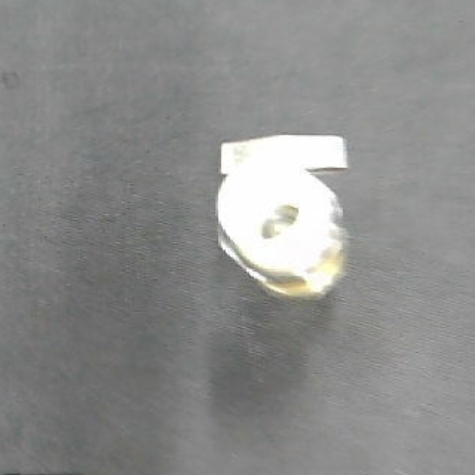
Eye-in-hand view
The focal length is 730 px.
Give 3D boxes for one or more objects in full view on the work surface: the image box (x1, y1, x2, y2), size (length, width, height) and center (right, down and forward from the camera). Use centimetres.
1. roll of clear tape: [217, 157, 346, 297]; [4.1, 3.7, 9.6]; [2.2, 0.4, 28.9] cm

